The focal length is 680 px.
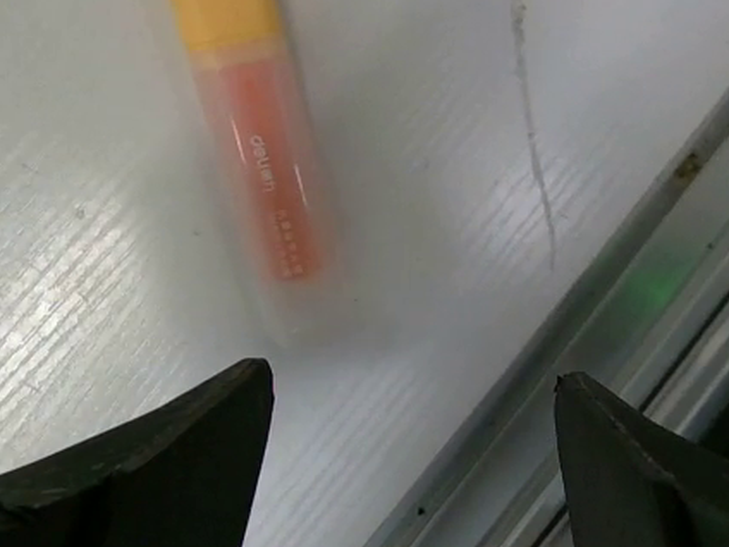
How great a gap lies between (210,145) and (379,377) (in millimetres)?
81

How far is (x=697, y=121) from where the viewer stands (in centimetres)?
20.7

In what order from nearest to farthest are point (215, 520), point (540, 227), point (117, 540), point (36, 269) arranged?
1. point (117, 540)
2. point (215, 520)
3. point (36, 269)
4. point (540, 227)

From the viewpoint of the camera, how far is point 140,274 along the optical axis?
7.30 inches

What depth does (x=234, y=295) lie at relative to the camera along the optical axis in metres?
0.191

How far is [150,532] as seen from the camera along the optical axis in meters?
0.091

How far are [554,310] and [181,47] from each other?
5.15 inches

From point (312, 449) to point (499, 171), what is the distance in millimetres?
100

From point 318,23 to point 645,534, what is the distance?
0.492ft

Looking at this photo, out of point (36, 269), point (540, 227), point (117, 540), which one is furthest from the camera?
point (540, 227)

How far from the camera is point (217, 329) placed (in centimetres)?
19.1

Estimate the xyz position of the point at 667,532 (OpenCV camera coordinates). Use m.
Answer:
(0.034, 0.029, 0.071)

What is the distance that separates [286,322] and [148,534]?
106 mm

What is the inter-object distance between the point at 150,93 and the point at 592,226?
0.431ft

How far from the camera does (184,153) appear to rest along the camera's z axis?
182 mm

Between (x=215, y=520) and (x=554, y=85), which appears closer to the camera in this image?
(x=215, y=520)

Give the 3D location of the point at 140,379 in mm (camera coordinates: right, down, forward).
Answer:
(-61, 29, 190)

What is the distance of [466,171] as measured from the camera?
19.6cm

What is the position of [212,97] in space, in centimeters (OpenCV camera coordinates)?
(-3.7, -4.4, 17.4)

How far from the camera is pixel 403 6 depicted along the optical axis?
0.185m

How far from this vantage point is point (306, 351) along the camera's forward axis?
0.197 metres

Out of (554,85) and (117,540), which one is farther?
(554,85)

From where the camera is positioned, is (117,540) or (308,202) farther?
(308,202)
